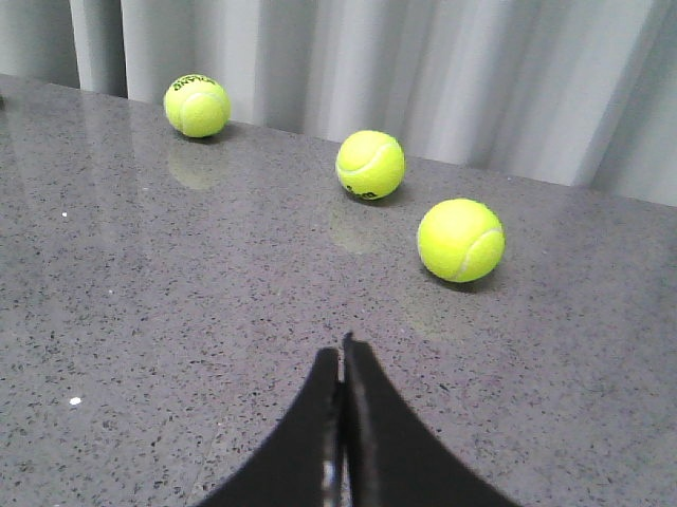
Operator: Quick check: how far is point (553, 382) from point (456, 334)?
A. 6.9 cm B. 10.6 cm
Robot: A. 6.9 cm
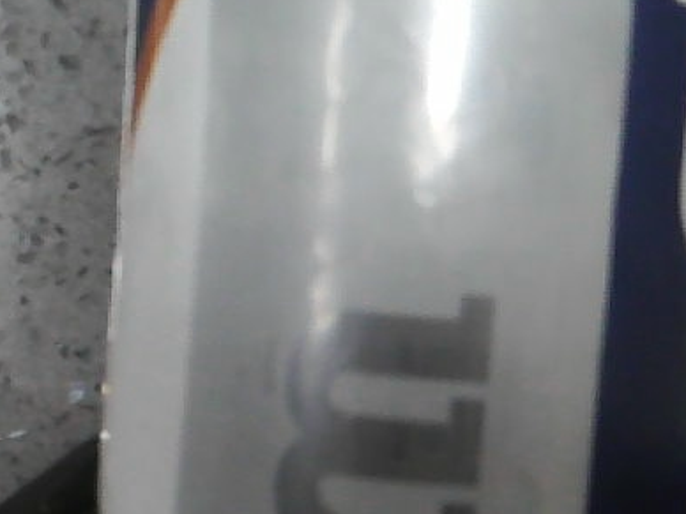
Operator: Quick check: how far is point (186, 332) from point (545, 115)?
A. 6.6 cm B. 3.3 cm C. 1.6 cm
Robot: B. 3.3 cm
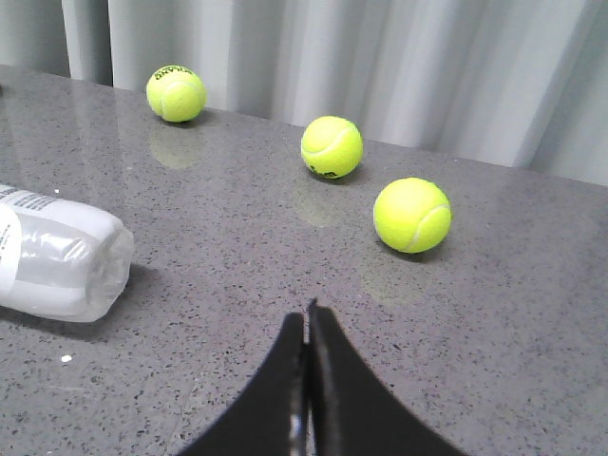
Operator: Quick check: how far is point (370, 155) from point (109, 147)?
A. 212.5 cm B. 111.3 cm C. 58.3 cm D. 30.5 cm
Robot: D. 30.5 cm
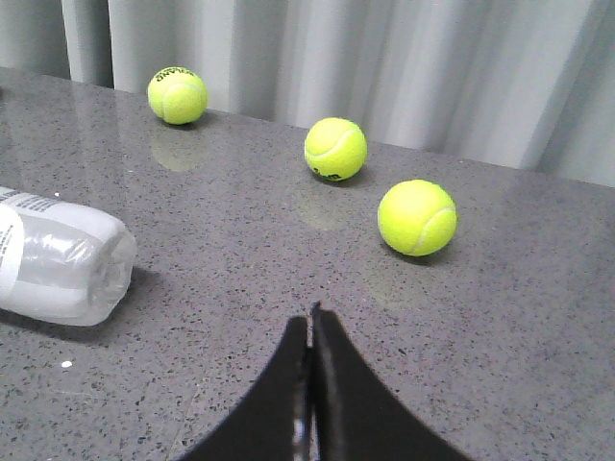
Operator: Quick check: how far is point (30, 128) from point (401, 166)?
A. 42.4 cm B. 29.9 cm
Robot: A. 42.4 cm
